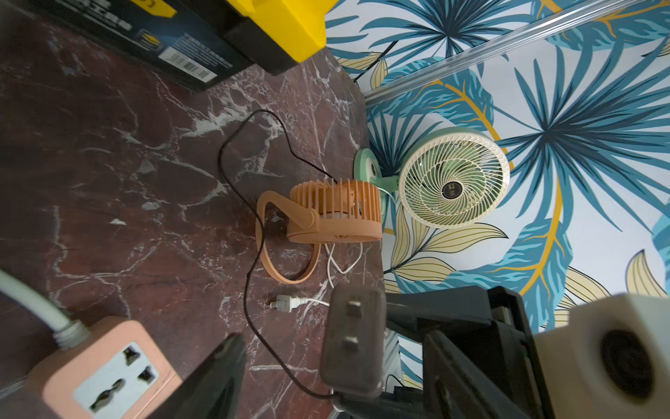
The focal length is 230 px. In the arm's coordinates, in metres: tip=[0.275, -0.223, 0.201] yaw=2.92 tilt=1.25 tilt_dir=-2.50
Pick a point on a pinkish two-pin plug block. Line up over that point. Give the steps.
Pinkish two-pin plug block: at (352, 341)
Where the gripper would land: (137, 324)
Gap right in the picture ≈ 0.008 m
Gap up in the picture ≈ -0.001 m
Picture right, in the arm's axes = (cos(yaw), sin(yaw)) = (cos(2.92), sin(2.92)) = (-0.976, 0.220)
Picture up, in the arm's axes = (-sin(yaw), cos(yaw)) = (-0.220, -0.976)
Move = gap right × picture right + gap up × picture up = 0.008 × (-0.976, 0.220) + (-0.001) × (-0.220, -0.976) = (-0.008, 0.003) m
New position = tip + move = (0.275, -0.223) + (-0.008, 0.003) = (0.267, -0.220) m
Distance to move = √((-0.008)² + 0.003²) = 0.009 m
Lined up before the move (within 0.02 m)? 0.009 < 0.02, so yes
